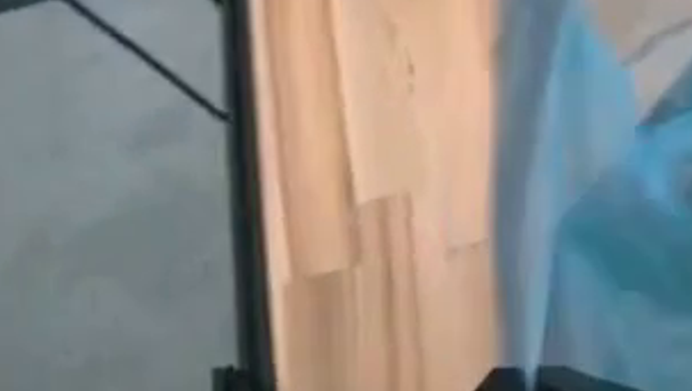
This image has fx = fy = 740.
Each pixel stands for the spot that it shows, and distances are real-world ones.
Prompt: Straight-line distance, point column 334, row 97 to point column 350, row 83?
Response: About 1.3 cm

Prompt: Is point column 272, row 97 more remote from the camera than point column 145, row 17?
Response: No

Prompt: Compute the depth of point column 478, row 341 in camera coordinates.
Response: About 36.0 cm

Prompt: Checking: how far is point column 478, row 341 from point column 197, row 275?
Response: About 103.7 cm

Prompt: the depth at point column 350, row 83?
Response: About 45.7 cm

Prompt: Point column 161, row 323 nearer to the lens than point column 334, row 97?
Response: No

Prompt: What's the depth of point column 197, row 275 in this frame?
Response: About 134.3 cm

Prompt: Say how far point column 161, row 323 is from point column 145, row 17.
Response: About 70.2 cm

